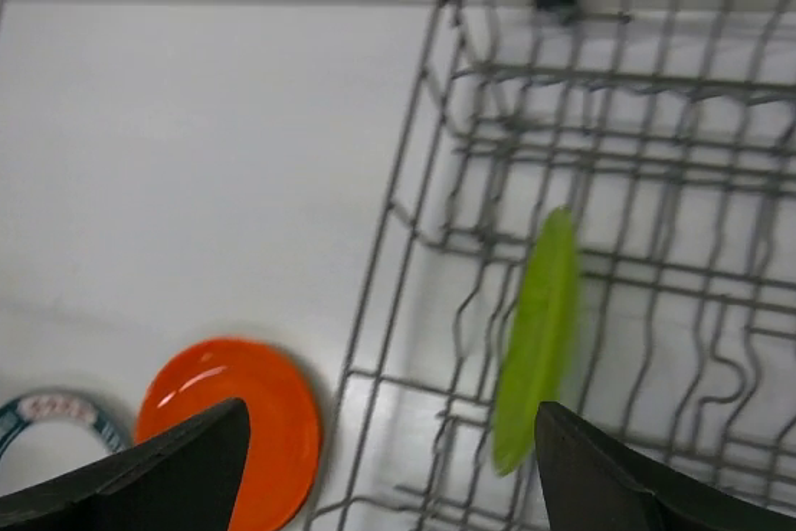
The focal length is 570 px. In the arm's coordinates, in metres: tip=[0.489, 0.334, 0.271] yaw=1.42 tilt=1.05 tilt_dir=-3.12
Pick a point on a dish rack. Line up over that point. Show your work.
Dish rack: pixel (691, 133)
Spot straight below the gripper: (493, 424)
Offset right in the image ≈ 0.128 m
Offset up in the image ≈ 0.192 m
Image right, in the arm's axes = (cos(yaw), sin(yaw)) = (cos(1.42), sin(1.42)) = (0.150, 0.989)
Image up, in the arm's axes = (-sin(yaw), cos(yaw)) = (-0.989, 0.150)
Move = offset right × image right + offset up × image up = 0.128 × (0.150, 0.989) + 0.192 × (-0.989, 0.150) = (-0.171, 0.155) m
Goal = tip + move = (0.489, 0.334) + (-0.171, 0.155) = (0.318, 0.489) m
Length of the move = √((-0.171)² + 0.155²) = 0.231 m
Already lined up (within 0.02 m)? 0.231 ≥ 0.02, so no
